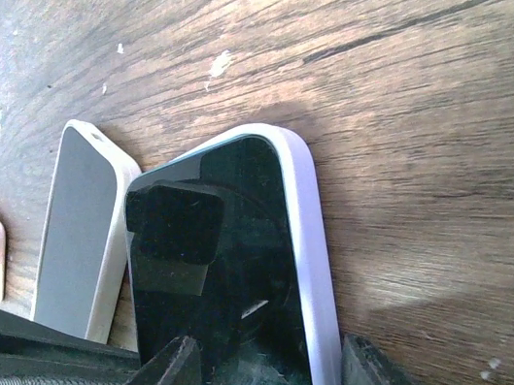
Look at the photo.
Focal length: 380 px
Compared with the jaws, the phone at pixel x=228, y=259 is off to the left.
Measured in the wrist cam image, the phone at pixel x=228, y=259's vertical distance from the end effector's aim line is 1.7 cm up.
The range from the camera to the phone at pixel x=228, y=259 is 10.7 cm.
